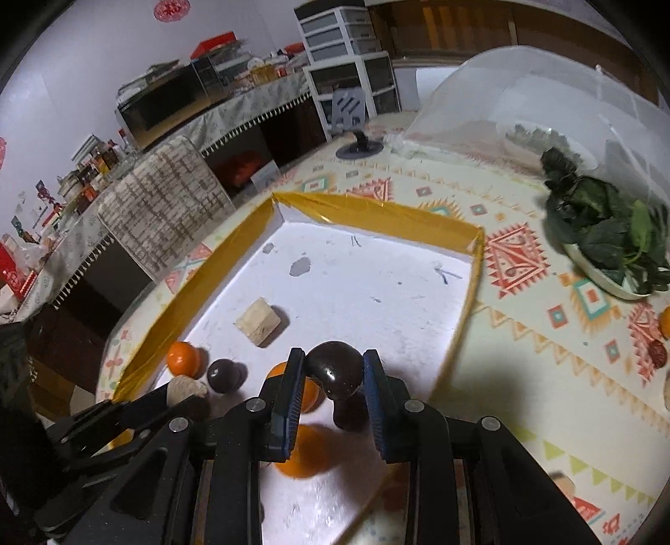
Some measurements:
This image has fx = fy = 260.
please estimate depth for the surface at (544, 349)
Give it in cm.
14.0 cm
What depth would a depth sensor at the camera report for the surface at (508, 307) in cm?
17.0 cm
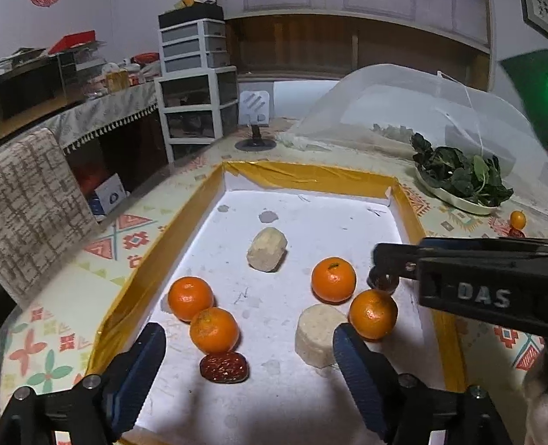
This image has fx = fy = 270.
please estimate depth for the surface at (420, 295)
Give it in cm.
9.1 cm
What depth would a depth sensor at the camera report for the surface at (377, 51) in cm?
120.8 cm
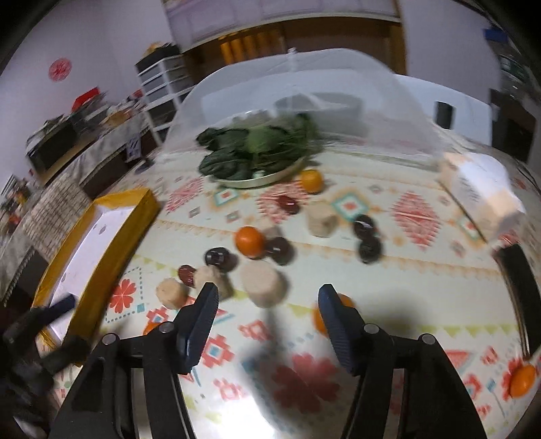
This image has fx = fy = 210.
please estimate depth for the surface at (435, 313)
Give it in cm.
13.5 cm
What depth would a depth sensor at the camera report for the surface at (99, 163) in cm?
101.4 cm
